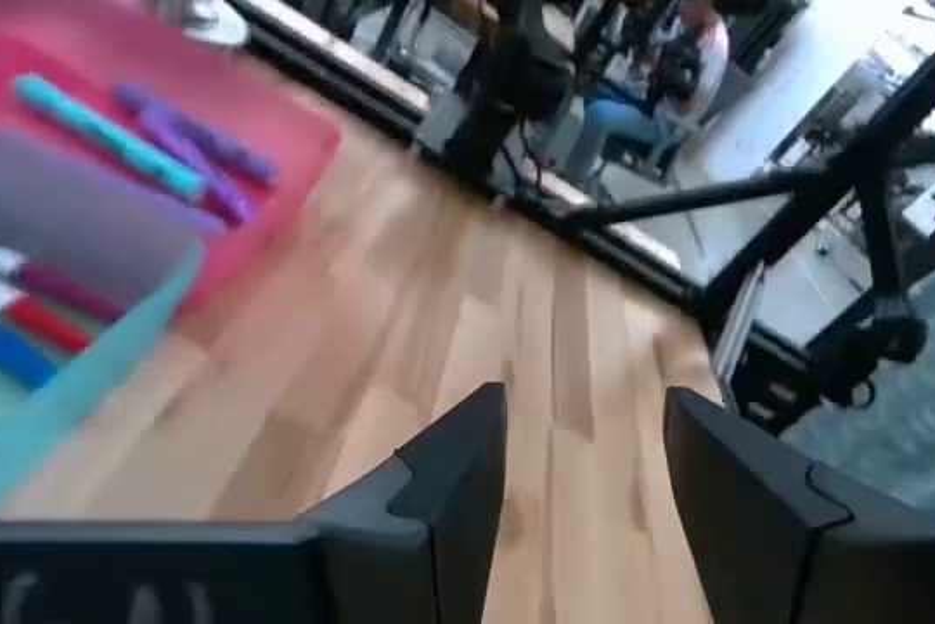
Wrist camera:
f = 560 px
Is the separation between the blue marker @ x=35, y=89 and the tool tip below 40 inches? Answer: Yes.
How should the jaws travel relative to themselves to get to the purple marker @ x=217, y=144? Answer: Left 9.9 inches, up 1.4 inches, forward 13.0 inches.
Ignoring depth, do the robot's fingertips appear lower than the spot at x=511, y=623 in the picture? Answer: No.
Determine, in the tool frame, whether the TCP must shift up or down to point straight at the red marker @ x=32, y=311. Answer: Down.
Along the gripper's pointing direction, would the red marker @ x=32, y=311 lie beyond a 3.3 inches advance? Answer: Yes.
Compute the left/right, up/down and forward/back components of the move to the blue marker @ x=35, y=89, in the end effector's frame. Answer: Left 13.0 inches, up 2.8 inches, forward 10.9 inches.
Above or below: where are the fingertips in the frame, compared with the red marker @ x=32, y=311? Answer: Below.
